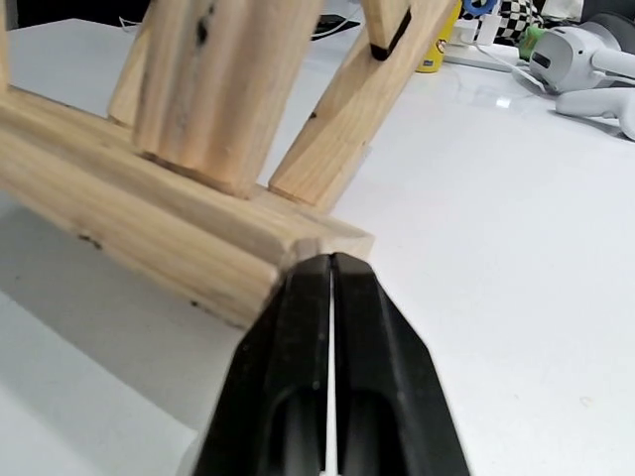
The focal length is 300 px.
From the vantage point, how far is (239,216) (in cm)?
9.5

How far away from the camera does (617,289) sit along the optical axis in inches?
7.74

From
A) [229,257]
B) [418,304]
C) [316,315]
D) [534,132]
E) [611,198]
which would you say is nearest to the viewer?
[316,315]

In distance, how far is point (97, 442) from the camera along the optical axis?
0.126m

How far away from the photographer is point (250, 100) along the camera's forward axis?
105mm

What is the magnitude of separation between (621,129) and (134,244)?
54.8 centimetres

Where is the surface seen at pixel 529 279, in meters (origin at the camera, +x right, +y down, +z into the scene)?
(0.138, 0.017, 0.200)

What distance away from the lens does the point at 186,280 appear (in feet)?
0.316

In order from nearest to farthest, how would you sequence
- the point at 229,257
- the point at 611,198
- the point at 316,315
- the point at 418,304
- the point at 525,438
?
1. the point at 316,315
2. the point at 229,257
3. the point at 525,438
4. the point at 418,304
5. the point at 611,198

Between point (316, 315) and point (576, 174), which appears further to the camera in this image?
point (576, 174)

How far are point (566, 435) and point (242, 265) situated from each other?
16.0cm

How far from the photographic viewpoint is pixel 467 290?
191mm

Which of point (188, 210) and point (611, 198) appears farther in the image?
point (611, 198)

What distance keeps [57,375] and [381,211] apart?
22.2 centimetres

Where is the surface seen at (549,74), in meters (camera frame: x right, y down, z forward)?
(0.353, -0.276, 0.461)

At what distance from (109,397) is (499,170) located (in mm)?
351

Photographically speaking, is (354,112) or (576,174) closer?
(354,112)

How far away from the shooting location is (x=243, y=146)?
0.108 m

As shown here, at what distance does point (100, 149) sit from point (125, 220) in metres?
0.033

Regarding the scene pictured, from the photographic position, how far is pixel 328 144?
0.171 metres

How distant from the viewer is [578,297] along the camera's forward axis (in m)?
0.191

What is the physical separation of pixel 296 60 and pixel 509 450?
7.00 inches

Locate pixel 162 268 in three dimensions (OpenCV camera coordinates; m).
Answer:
(-0.052, 0.005, 0.099)
